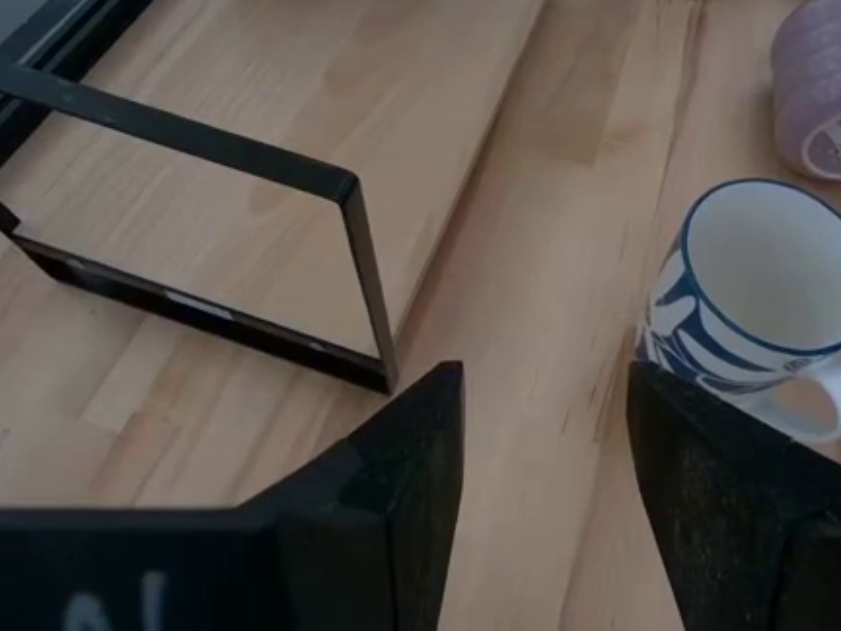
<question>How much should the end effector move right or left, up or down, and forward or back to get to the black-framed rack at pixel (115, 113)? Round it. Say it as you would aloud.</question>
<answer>left by twelve centimetres / up by four centimetres / forward by nine centimetres</answer>
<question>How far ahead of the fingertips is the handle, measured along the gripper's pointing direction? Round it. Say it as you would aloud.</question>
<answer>thirteen centimetres</answer>
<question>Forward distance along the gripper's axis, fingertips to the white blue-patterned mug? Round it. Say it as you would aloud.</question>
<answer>fourteen centimetres</answer>
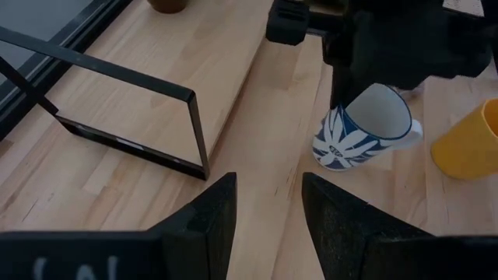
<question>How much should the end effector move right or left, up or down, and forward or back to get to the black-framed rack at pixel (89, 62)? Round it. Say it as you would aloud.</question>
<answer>left by thirteen centimetres / up by five centimetres / forward by nine centimetres</answer>
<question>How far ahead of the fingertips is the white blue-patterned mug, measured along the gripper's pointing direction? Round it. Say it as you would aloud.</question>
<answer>twenty centimetres</answer>
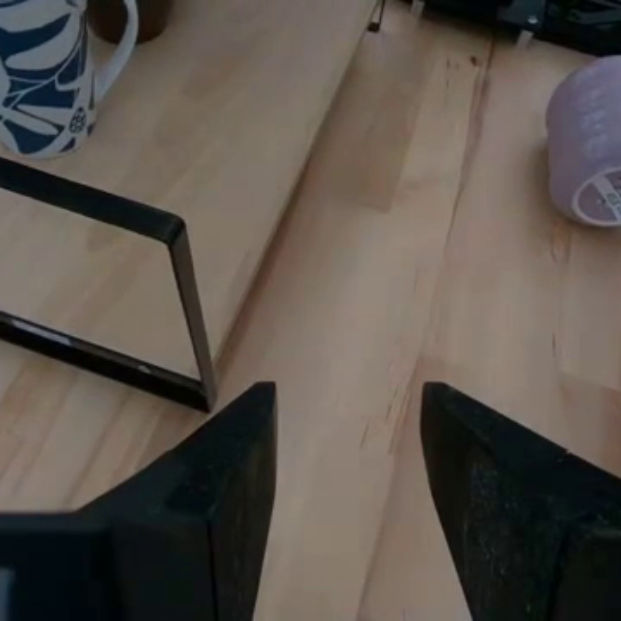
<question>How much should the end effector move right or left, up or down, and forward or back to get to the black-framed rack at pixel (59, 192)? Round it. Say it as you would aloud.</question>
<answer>left by nine centimetres / up by three centimetres / forward by eight centimetres</answer>
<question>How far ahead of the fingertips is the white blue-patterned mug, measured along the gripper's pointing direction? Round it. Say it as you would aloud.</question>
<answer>twenty-one centimetres</answer>
